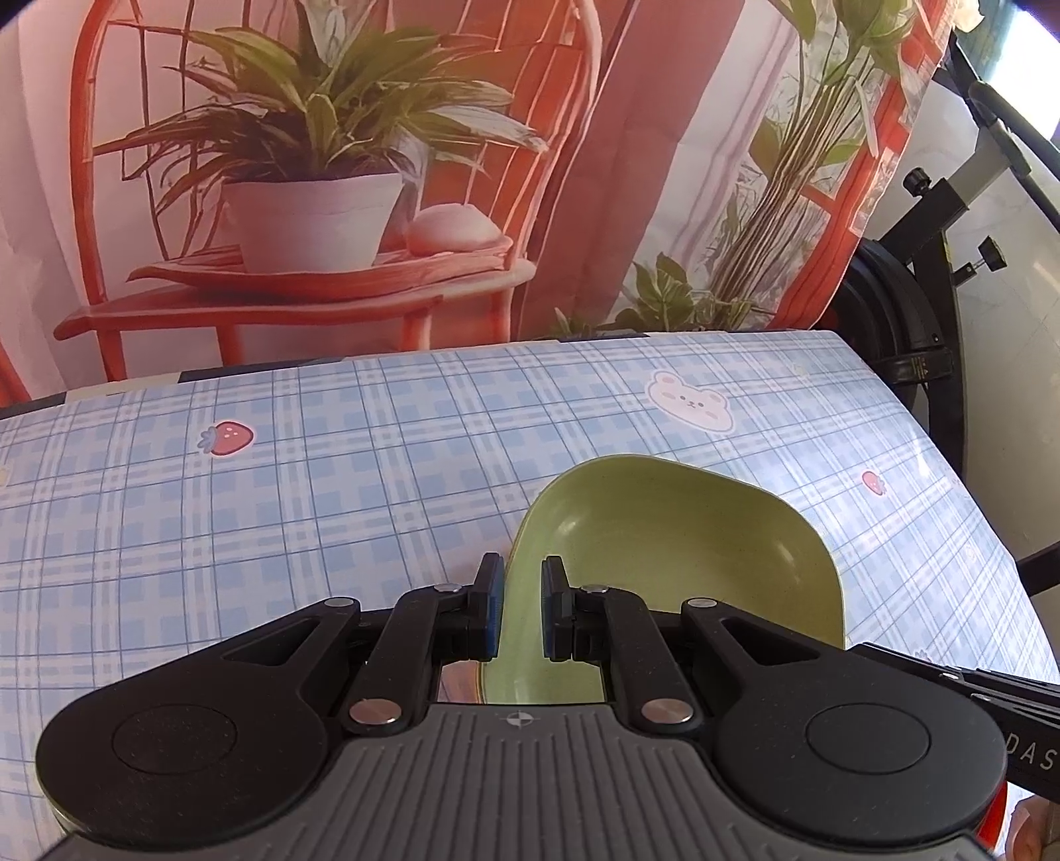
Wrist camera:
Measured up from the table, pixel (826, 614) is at 5.6 cm.
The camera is 20.2 cm above the table.
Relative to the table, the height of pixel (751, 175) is 11.9 cm.
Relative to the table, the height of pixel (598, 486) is 5.1 cm.
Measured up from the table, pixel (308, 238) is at 1.9 cm.
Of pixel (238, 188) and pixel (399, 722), pixel (399, 722) is higher.
